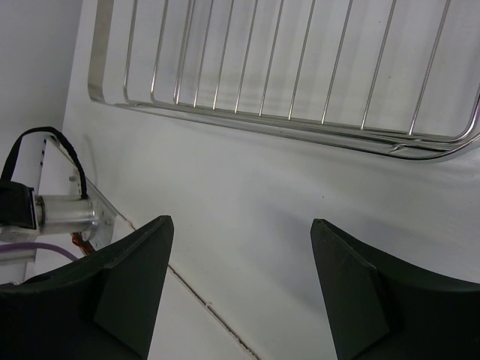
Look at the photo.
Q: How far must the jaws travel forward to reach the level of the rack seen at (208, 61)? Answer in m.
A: Roughly 0.241 m
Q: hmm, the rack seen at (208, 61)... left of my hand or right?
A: Left
